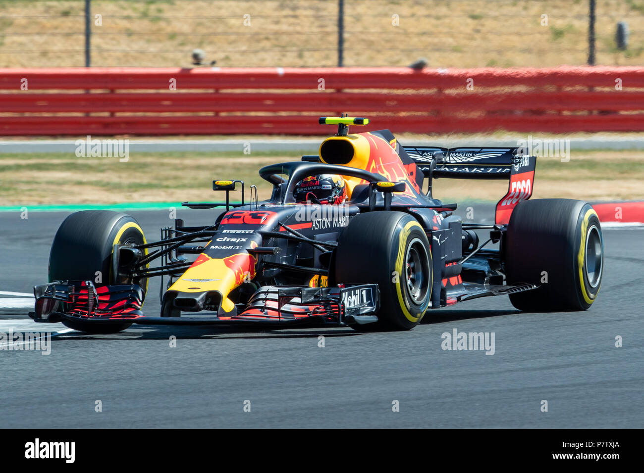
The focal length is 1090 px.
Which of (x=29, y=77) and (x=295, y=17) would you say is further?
(x=295, y=17)

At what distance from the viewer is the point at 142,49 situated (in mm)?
26109

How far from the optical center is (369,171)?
332 inches

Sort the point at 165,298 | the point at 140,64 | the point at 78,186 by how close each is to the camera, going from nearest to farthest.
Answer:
the point at 165,298
the point at 78,186
the point at 140,64

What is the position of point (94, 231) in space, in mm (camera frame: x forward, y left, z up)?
(7531, 1571, 32)

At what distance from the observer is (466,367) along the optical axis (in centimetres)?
615

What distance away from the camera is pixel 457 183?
16.5m

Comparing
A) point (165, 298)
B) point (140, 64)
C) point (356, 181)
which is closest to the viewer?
point (165, 298)

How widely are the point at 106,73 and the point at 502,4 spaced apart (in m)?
11.8

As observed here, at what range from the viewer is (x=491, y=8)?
87.1 feet

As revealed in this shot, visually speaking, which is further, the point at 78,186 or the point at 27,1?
the point at 27,1

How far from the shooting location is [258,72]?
18344 millimetres

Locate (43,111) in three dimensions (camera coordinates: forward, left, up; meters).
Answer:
(18.03, 4.60, 2.08)

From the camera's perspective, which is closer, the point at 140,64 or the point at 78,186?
the point at 78,186

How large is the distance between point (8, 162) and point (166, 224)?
6.28m

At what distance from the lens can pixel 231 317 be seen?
6.68m

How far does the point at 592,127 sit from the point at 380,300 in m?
11.6

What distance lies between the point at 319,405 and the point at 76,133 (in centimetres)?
1379

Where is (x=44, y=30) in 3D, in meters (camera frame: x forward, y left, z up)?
(26.22, 6.67, 4.95)

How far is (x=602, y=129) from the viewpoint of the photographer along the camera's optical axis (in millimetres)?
17656
